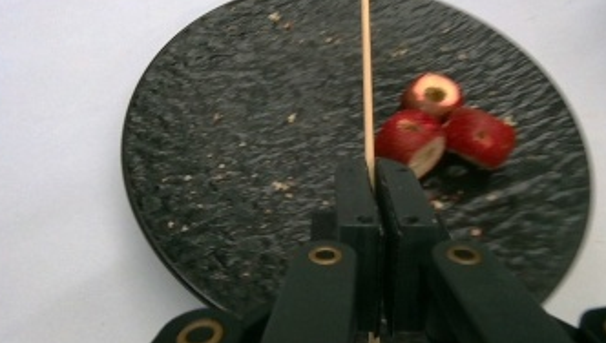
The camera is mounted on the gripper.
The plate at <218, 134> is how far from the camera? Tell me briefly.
From the viewpoint of this photo, the plate at <218, 134> is 18.2 centimeters away.

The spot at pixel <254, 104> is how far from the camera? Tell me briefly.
From the viewpoint of this photo, the spot at pixel <254, 104> is 19.5 centimeters away.

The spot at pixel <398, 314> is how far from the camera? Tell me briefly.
From the viewpoint of this photo, the spot at pixel <398, 314> is 7.8 centimeters away.

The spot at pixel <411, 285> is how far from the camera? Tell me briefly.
From the viewpoint of this photo, the spot at pixel <411, 285> is 7.7 centimeters away.

